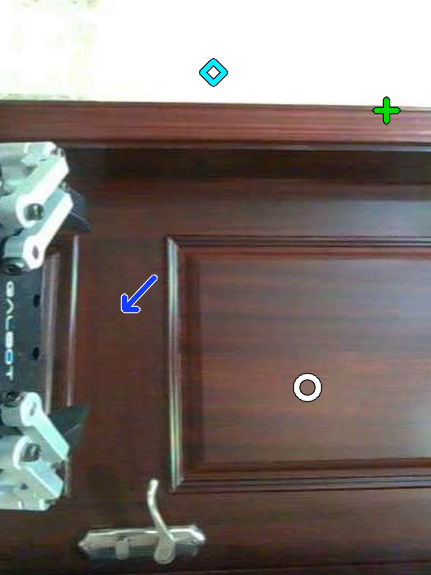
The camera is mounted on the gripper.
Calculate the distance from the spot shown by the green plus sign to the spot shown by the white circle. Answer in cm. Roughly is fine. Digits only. 50
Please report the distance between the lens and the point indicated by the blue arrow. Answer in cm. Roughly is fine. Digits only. 65
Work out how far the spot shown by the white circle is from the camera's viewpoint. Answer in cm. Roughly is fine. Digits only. 64
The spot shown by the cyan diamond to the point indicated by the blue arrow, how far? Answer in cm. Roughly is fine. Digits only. 45
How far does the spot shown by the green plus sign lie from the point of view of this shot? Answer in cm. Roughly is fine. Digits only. 65
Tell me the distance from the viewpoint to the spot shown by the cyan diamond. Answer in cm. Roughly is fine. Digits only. 66
